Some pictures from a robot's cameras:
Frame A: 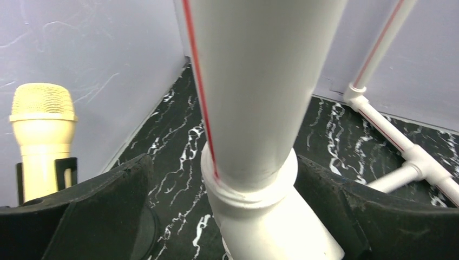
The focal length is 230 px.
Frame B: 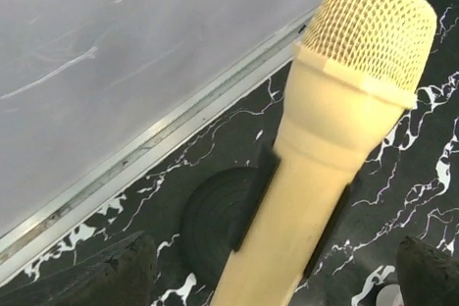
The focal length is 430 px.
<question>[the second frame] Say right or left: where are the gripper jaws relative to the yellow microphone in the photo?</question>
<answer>left</answer>
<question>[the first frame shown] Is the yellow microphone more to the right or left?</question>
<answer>left</answer>
